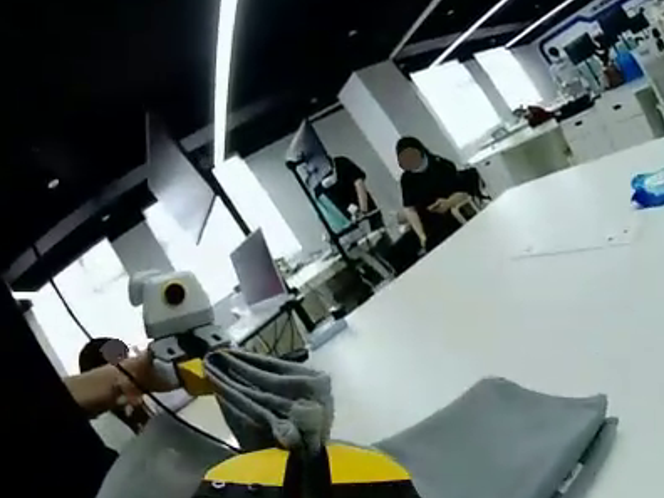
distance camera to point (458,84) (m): 5.47
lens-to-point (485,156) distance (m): 3.28
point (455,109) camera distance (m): 5.35
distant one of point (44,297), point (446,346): point (44,297)
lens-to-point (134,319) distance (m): 4.25
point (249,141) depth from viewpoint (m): 5.10
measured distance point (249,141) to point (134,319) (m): 3.08
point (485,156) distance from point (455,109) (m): 2.53
